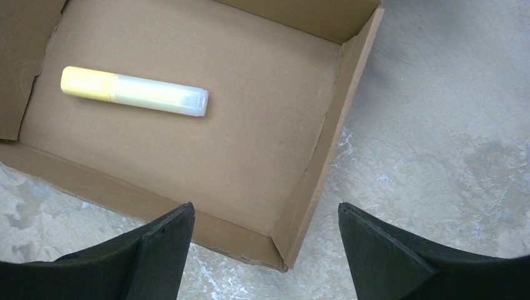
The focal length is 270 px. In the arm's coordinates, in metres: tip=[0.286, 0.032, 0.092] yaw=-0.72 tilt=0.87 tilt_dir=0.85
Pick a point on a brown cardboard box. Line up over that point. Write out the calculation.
Brown cardboard box: pixel (238, 160)
Where the gripper would land: (266, 190)
Offset right in the picture ≈ -0.025 m
Offset up in the picture ≈ 0.025 m
Picture right, in the arm's axes = (cos(yaw), sin(yaw)) = (cos(-0.72), sin(-0.72)) = (0.752, -0.659)
Picture up, in the arm's axes = (-sin(yaw), cos(yaw)) = (0.659, 0.752)
Move = offset right · picture right + offset up · picture up = -0.025 · (0.752, -0.659) + 0.025 · (0.659, 0.752) = (-0.002, 0.035) m
Target = tip + move = (0.286, 0.032) + (-0.002, 0.035) = (0.284, 0.067) m
Distance to move = √((-0.002)² + 0.035²) = 0.035 m
Lined up to begin with (within 0.02 m)? 0.035 ≥ 0.02, so no
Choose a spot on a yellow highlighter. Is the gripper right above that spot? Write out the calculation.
Yellow highlighter: pixel (89, 84)
Where the gripper would land: (266, 190)
Offset right in the picture ≈ -0.144 m
Offset up in the picture ≈ 0.085 m
Picture right, in the arm's axes = (cos(yaw), sin(yaw)) = (cos(-0.72), sin(-0.72)) = (0.752, -0.659)
Picture up, in the arm's axes = (-sin(yaw), cos(yaw)) = (0.659, 0.752)
Move = offset right · picture right + offset up · picture up = -0.144 · (0.752, -0.659) + 0.085 · (0.659, 0.752) = (-0.052, 0.159) m
Target = tip + move = (0.286, 0.032) + (-0.052, 0.159) = (0.234, 0.191) m
Distance to move = √((-0.052)² + 0.159²) = 0.167 m
Lined up (within 0.02 m)? 0.167 ≥ 0.02, so no
